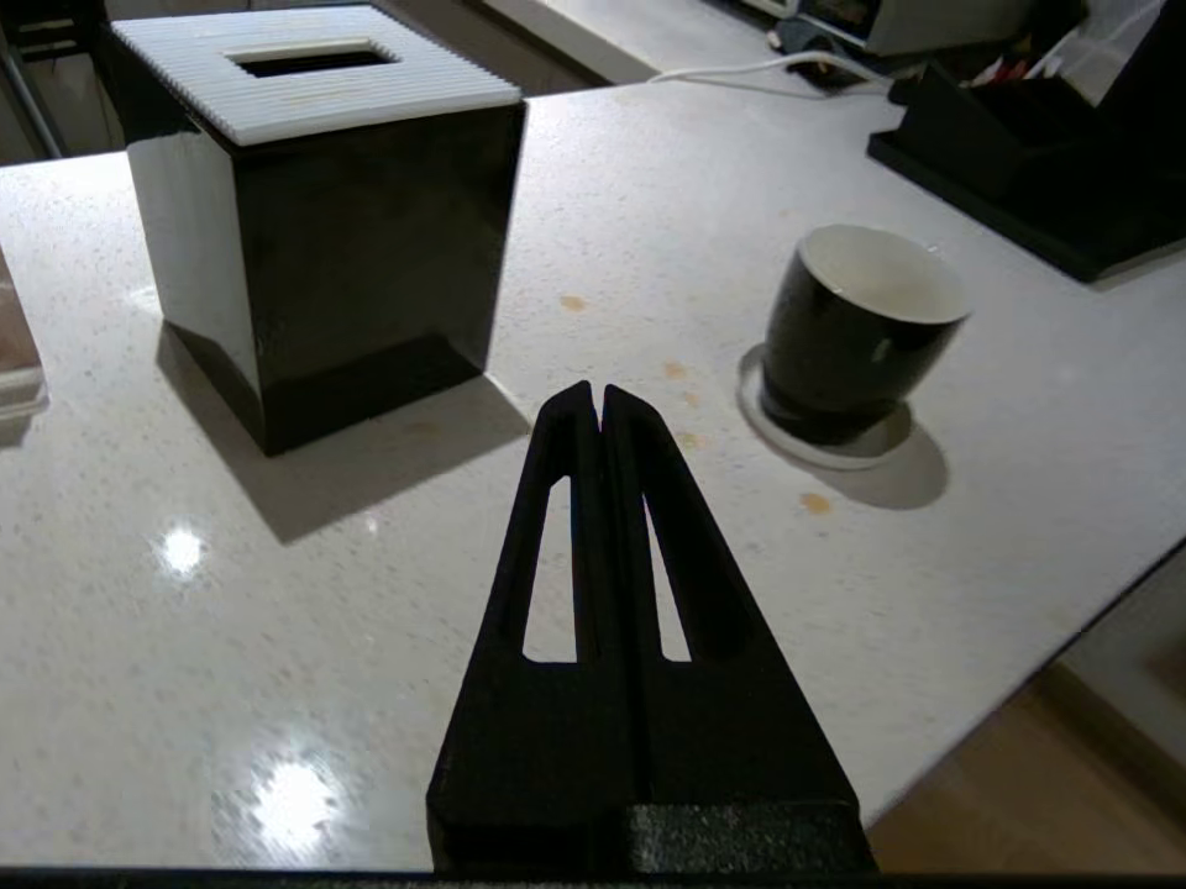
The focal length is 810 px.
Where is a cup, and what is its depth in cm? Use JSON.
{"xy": [856, 329], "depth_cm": 38.7}
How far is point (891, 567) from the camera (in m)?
0.397
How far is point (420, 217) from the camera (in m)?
0.343
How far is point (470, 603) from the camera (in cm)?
34.2
